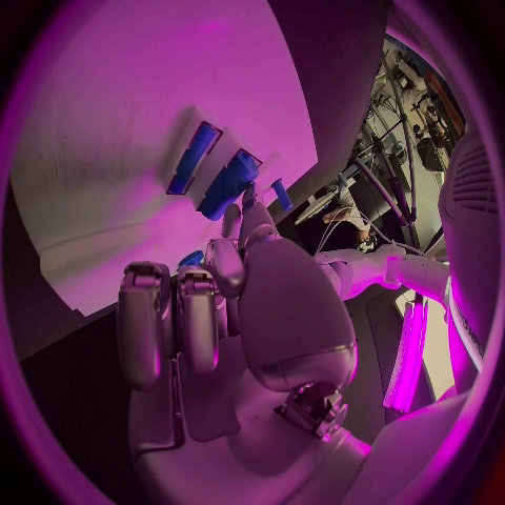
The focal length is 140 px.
Edge to edge, the long blue block spans 23 millimetres.
At full length, the long blue block measures close to 62 millimetres.
Measured from the camera, the long blue block is 113 millimetres away.
The slimmer blue strip has a depth from the camera of 82 millimetres.
